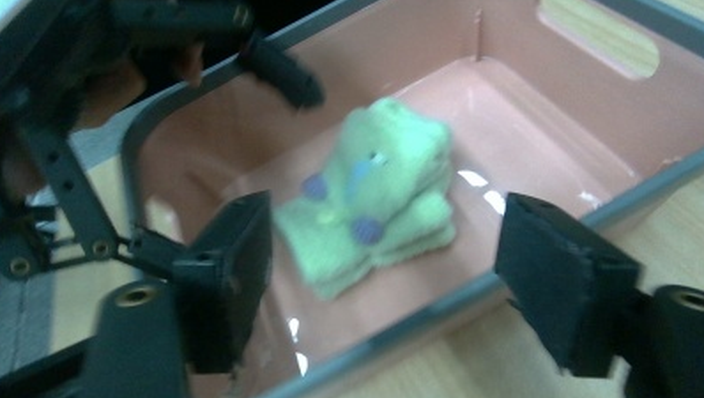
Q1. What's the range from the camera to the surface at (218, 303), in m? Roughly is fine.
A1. 0.07 m

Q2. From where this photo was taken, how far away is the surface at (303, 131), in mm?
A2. 293 mm

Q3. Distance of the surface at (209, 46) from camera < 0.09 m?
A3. no

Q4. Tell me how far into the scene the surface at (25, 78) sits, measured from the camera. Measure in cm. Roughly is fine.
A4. 10 cm

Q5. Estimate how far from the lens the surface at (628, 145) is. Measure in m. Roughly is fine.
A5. 0.22 m

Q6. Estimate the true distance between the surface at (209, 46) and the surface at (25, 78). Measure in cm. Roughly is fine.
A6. 8 cm

